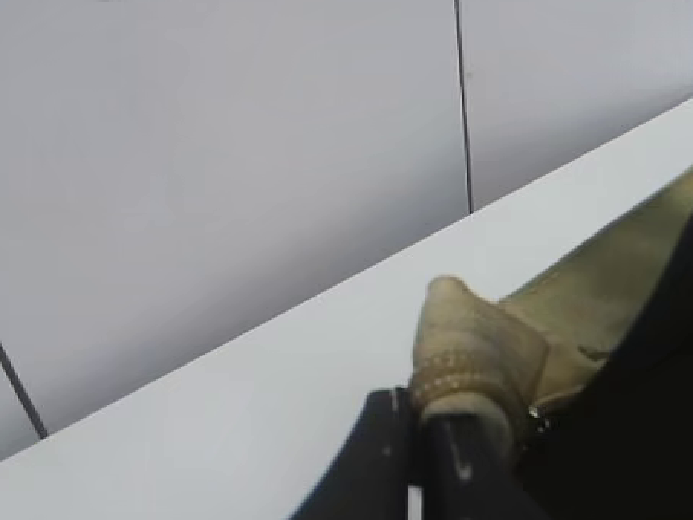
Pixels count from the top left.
Is pixel x=374, y=198 out past 100 centimeters from the camera?
Nope

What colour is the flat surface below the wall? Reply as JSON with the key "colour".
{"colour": "white"}

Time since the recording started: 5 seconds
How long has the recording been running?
5 seconds

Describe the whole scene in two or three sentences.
The view is tilted, with a plain tabletop-like surface running diagonally in front of a panelled wall with dark seams. At the lower right, a folded piece of khaki cloth sits at the dark gripper, and more of the cloth stretches towards the right edge. A large black area fills the bottom right corner.

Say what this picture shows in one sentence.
A piece of tan fabric is bunched up at a dark gripper, with a flat surface and a panelled backdrop behind it.

what is distance of the grey panelled wall @ x=217, y=135 to the camera
48.1 centimeters

camera to pixel x=233, y=286 distance pls
53.9 centimeters

Measure the straight-line distance from pixel x=553, y=48 to the grey panelled wall @ x=217, y=135.
30.3 centimeters

